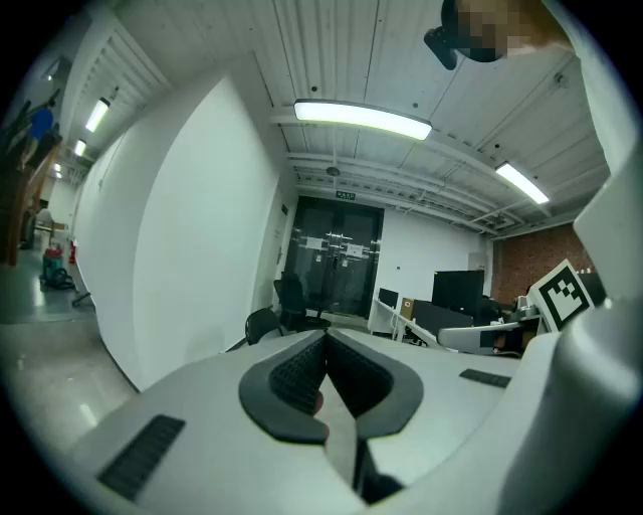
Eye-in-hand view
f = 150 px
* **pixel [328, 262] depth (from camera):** 3171mm
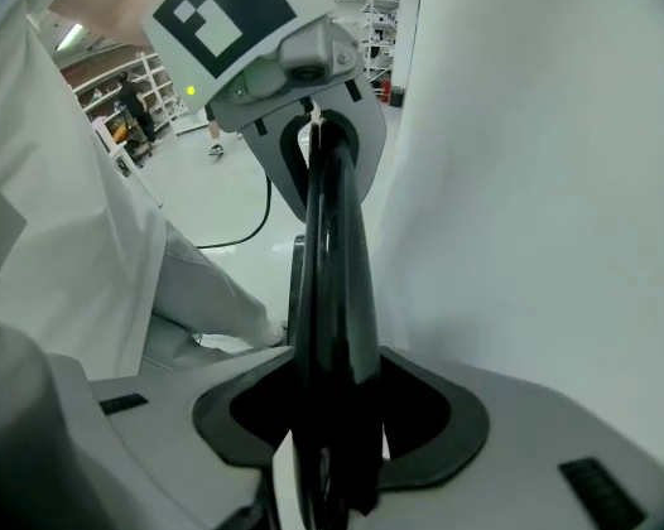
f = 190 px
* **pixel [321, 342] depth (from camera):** 89mm
